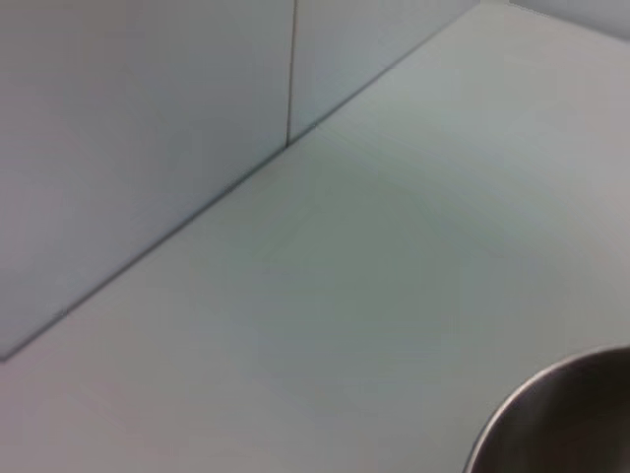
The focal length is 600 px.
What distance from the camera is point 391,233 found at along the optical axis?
409 millimetres

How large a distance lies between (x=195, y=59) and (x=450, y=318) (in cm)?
21.1

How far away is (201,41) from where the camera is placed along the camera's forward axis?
333 millimetres

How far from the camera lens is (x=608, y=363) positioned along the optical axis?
244 mm

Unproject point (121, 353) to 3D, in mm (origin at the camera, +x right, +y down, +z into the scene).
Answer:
(-102, 63, 331)

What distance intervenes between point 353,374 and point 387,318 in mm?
44

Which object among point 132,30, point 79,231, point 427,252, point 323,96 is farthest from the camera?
point 323,96

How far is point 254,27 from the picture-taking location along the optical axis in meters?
0.37

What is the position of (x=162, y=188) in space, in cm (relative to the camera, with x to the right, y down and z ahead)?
(-8.9, -3.1, 36.8)

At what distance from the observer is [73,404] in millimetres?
308

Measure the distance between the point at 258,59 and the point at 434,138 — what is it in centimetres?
17.2

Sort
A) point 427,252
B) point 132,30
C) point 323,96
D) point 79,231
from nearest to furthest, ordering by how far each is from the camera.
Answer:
point 132,30 → point 79,231 → point 427,252 → point 323,96

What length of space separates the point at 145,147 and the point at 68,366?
0.411 feet

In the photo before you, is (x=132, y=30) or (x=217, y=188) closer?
(x=132, y=30)

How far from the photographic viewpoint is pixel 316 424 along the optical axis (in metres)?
0.31

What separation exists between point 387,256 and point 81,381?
19.7 cm

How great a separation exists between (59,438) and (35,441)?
11mm

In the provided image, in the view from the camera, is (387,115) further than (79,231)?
Yes

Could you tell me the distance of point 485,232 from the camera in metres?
0.41

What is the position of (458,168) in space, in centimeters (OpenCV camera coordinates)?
(11.5, -5.5, 46.3)

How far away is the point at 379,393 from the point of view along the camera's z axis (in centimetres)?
32.2

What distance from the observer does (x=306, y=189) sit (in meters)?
0.43
